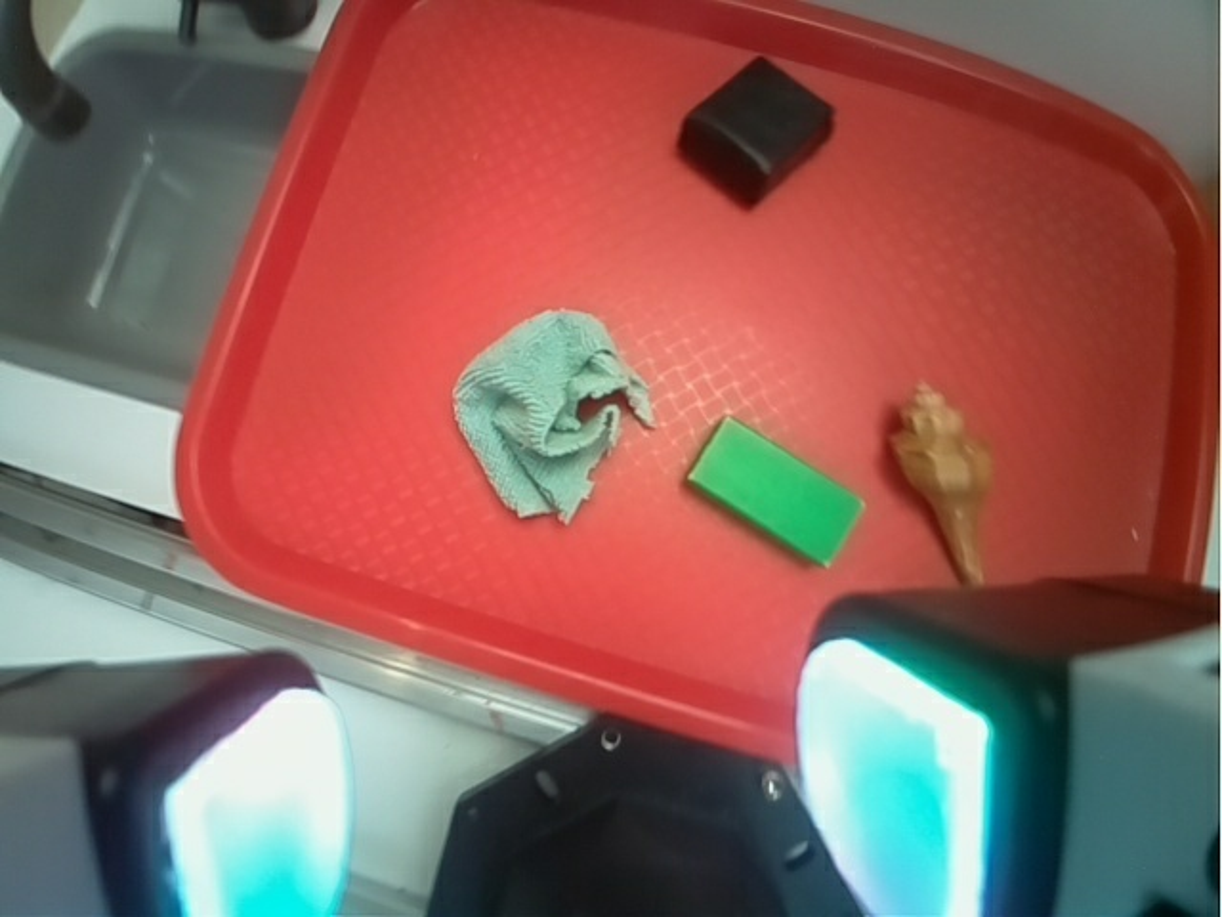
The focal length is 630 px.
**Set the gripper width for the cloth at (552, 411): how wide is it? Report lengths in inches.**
approx. 2.6 inches

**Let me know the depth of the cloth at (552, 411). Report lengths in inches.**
approx. 8.6 inches

